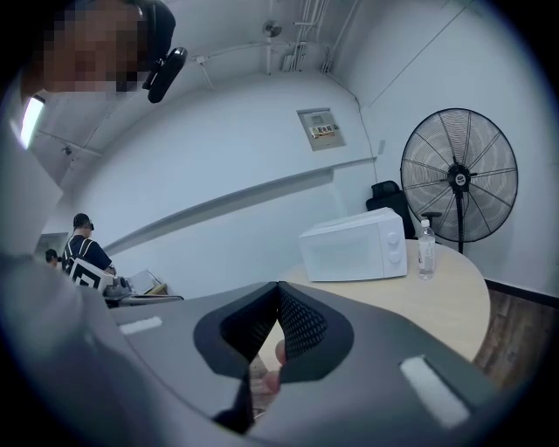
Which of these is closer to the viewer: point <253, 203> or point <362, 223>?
point <362, 223>
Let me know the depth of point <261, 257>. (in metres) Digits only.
1.43
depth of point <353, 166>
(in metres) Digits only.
1.37
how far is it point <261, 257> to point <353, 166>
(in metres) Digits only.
1.50
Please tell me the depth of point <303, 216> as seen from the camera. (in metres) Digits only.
1.45
